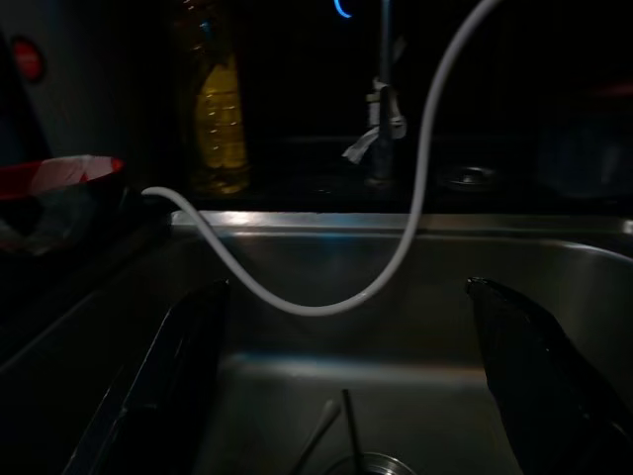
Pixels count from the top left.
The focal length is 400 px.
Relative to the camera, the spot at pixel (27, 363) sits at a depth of 0.295 m.
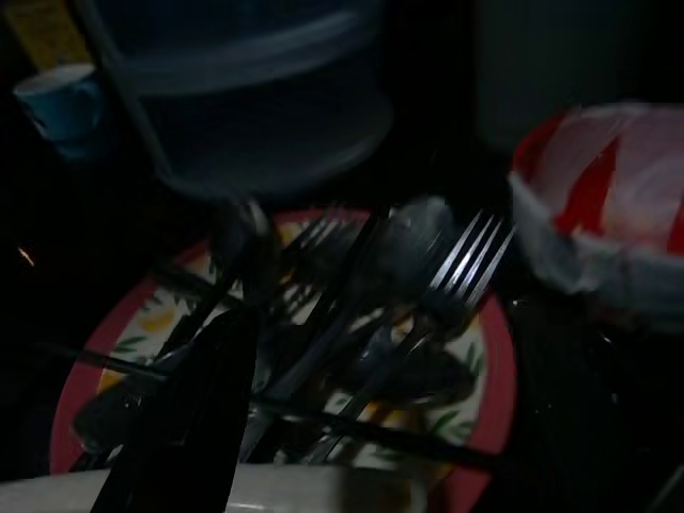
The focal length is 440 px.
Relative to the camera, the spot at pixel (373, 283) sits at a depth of 0.238 m.
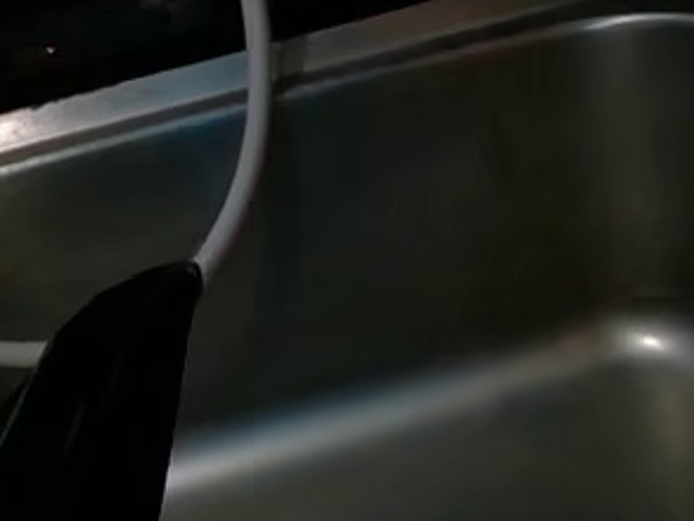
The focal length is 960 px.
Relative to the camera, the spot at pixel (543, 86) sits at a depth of 0.450 m.
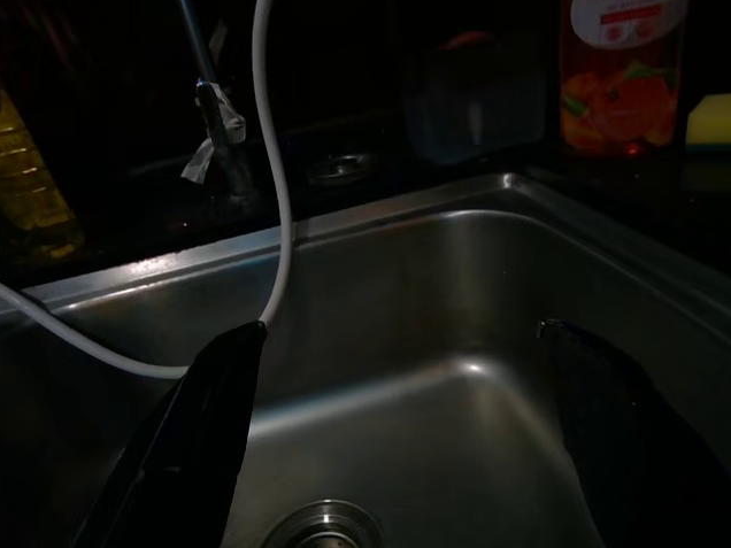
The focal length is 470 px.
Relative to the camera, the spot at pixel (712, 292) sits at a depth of 0.256 m.
